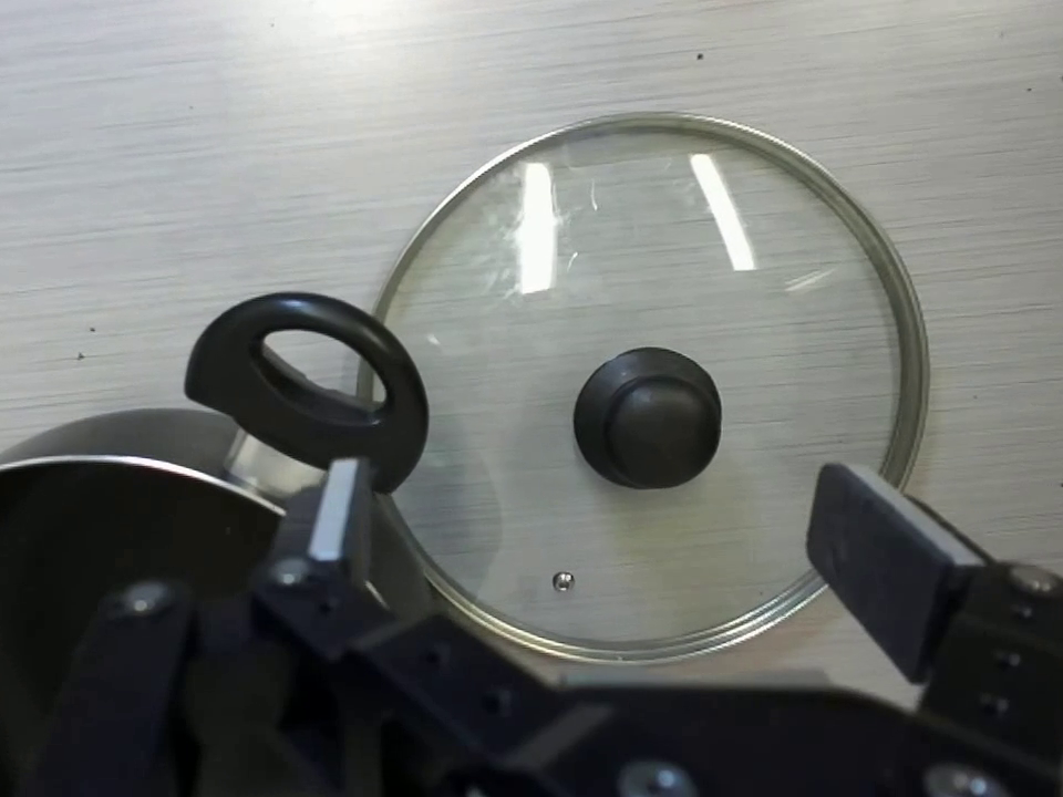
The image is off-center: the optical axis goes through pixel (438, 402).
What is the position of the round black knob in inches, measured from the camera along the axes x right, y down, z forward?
[3.4, 0.0, 13.0]
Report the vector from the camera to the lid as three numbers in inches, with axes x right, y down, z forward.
[3.8, -1.7, 14.5]
